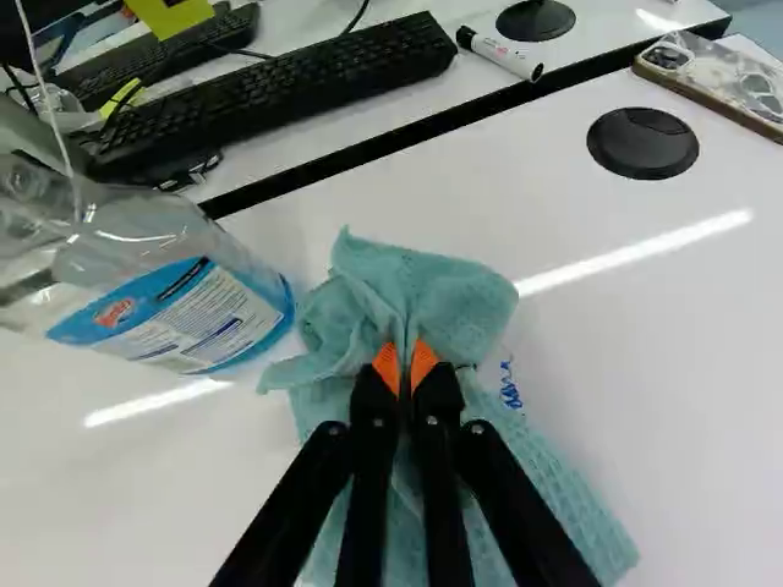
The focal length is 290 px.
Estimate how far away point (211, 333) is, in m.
0.19
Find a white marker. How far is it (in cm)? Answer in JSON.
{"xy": [512, 60], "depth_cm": 30.3}
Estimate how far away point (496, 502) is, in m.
0.10
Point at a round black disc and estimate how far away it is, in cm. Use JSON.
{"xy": [640, 143], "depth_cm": 25.6}
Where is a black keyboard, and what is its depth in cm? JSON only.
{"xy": [311, 80], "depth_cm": 32.4}
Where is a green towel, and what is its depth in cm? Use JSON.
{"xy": [384, 292], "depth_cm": 16.6}
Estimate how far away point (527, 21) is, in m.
0.34
